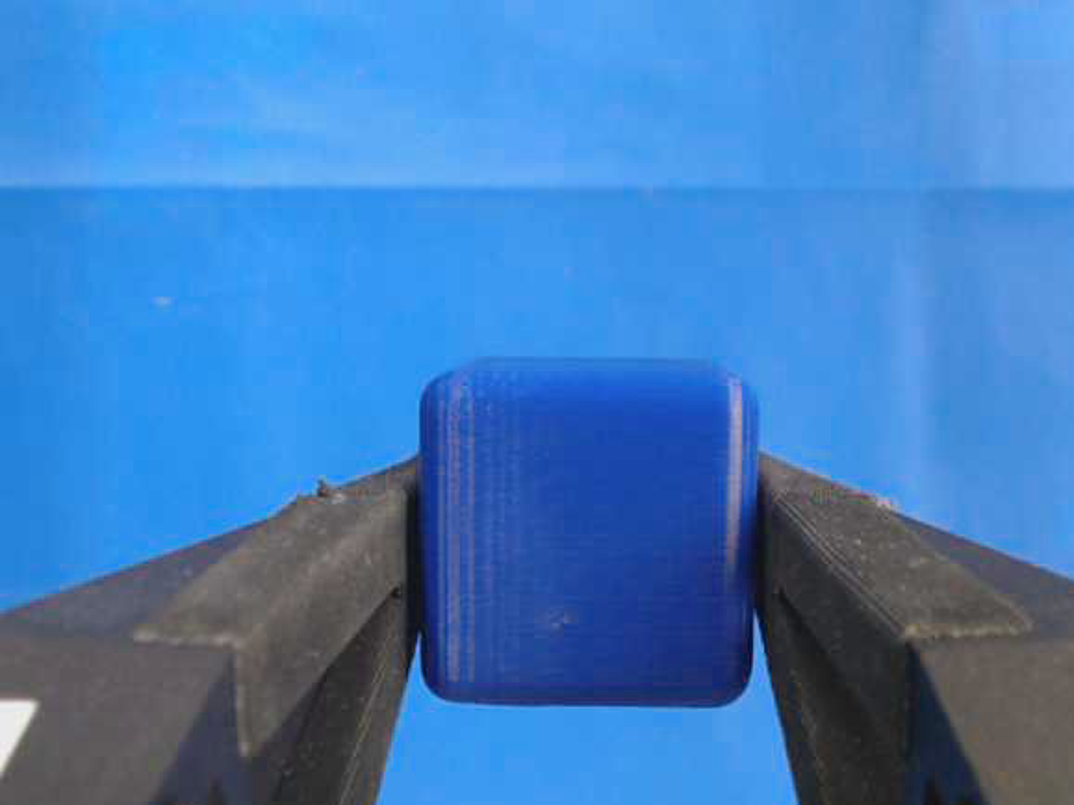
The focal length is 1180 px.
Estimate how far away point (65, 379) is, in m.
0.396
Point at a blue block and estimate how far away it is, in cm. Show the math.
Pixel: (590, 483)
Opposite edges: (588, 360), (588, 703)
Apparent span = 703 - 360 = 343 px
Actual span ~ 4.0 cm
Depth = focal length * actual span / apparent span = 1180 * 4.0 / 343 = 13.8 cm
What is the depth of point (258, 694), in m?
0.095
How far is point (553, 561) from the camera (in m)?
0.136
